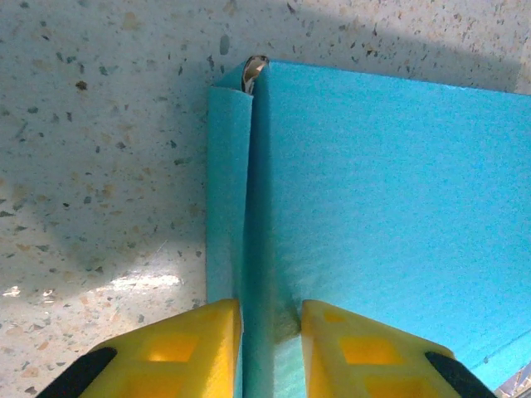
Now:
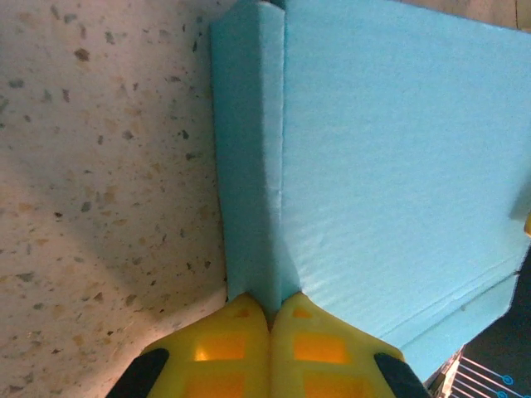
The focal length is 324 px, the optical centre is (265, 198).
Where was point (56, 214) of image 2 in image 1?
[64, 204]
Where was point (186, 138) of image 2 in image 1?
[174, 147]
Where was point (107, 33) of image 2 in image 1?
[101, 67]
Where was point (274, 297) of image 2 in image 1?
moved
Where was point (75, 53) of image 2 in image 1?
[76, 85]
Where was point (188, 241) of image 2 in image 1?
[179, 233]
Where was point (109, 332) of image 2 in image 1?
[109, 298]
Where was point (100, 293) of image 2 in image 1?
[101, 267]
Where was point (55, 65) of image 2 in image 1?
[61, 95]
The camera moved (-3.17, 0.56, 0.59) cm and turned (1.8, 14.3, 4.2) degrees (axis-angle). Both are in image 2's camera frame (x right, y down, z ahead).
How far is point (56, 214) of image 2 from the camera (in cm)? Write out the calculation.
In image 1: (64, 204)
Lens distortion: small
Without the rotation = (64, 204) rotated by (-1.8, -14.3, -4.2) degrees = (-71, 238)
Parallax in x = -71 - 56 = -127 px
Pixels from centre = -71 - 265 = -336 px
Depth = (focal length · move right - pixels from centre · move ahead) / parallax = (324 · (-3.17) - (-336) · 0.59) / (-127) = (-1027.08 - (-198.24)) / (-127) = -828.84 / (-127) = 6.5 cm
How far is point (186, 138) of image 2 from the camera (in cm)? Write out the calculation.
In image 1: (174, 147)
Lens distortion: small
Without the rotation = (174, 147) rotated by (-1.8, -14.3, -4.2) degrees = (75, 163)
Parallax in x = 75 - 186 = -111 px
Pixels from centre = 75 - 265 = -190 px
Depth = (focal length · move right - pixels from centre · move ahead) / parallax = (324 · (-3.17) - (-190) · 0.59) / (-111) = (-1027.08 - (-112.1)) / (-111) = -914.98 / (-111) = 8.2 cm
